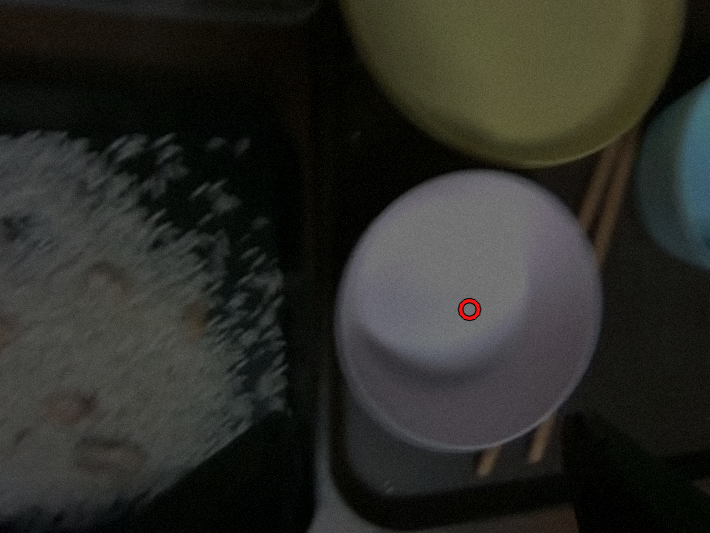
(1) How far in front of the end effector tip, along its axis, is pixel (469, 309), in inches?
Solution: About 5.8 in, forward only.
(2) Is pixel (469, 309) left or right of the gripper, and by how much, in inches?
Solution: Maybe 0.9 in right.
